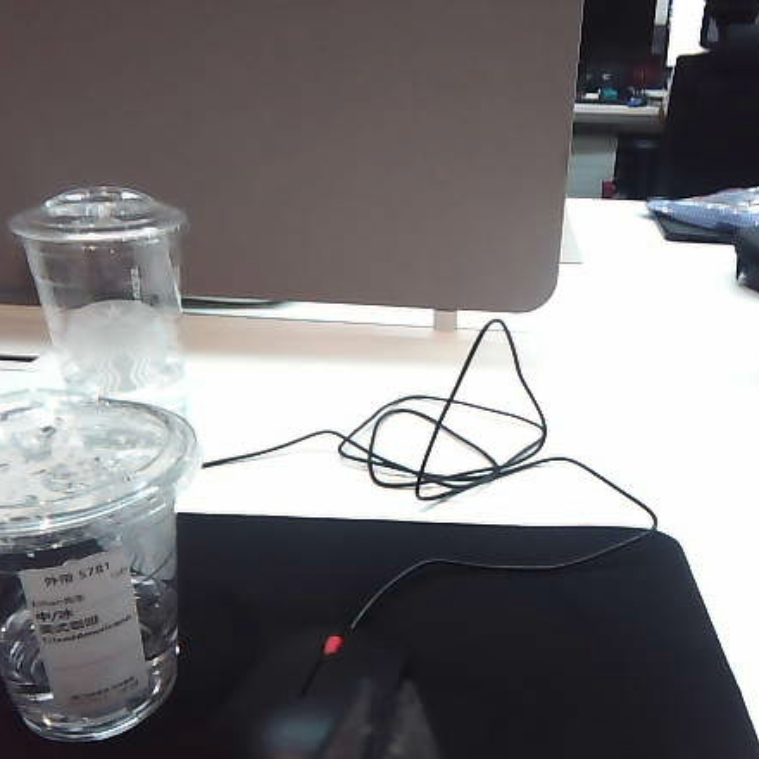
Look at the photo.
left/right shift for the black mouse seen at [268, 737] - 59 mm left.
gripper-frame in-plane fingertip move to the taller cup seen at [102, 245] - 196 mm left / 66 mm down.
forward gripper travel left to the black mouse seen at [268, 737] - 105 mm.
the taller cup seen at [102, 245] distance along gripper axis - 348 mm.
